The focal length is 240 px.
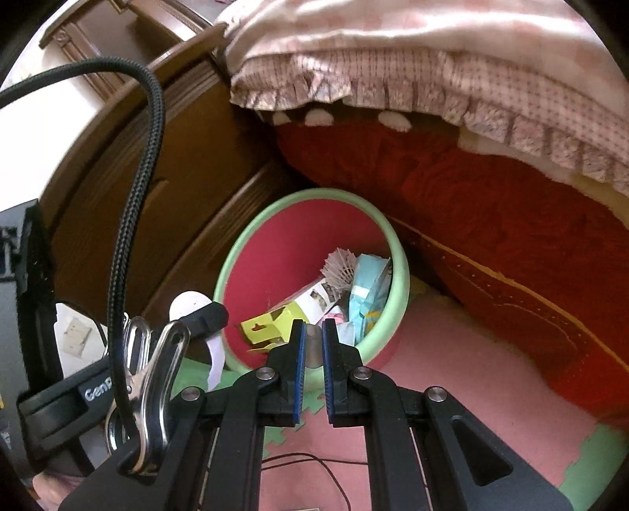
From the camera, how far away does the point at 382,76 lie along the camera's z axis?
0.115 m

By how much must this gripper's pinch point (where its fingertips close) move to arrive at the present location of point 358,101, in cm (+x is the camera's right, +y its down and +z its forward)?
(3.0, -14.7, 0.9)

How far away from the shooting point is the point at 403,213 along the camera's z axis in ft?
0.826

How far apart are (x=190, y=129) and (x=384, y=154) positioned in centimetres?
20.1

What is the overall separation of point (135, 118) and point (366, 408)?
0.940 ft

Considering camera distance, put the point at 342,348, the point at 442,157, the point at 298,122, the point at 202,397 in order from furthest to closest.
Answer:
the point at 298,122 > the point at 442,157 > the point at 342,348 > the point at 202,397

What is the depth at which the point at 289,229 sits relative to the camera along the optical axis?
324 mm

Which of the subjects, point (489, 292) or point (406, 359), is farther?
point (406, 359)

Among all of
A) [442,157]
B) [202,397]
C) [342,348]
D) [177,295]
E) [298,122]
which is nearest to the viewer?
[202,397]

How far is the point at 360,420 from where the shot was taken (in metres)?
0.064

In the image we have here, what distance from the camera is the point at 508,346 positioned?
303 millimetres

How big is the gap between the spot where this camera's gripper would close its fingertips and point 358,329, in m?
0.111

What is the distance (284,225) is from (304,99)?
0.593ft

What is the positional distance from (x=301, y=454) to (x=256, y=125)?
0.548 meters

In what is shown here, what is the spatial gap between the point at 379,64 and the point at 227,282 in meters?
0.282

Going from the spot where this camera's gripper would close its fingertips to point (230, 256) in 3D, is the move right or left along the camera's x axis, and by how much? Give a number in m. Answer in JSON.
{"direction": "left", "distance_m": 0.109}

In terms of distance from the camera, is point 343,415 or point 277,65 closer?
point 343,415

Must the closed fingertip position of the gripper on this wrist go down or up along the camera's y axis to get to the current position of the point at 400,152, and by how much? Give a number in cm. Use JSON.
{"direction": "up", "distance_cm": 12.7}

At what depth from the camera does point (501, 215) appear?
150 millimetres

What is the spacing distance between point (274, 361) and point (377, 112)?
17.8 centimetres

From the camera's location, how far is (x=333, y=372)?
81 millimetres

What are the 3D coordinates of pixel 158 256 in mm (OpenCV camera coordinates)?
(-188, -5, 246)

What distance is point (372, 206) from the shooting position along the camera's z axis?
0.248 m

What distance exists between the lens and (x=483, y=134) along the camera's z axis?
0.304 feet

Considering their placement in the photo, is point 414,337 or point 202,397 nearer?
point 202,397

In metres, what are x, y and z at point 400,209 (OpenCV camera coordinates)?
(0.095, -0.057, 0.251)

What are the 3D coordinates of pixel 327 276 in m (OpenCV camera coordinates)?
(0.017, 0.021, 0.327)
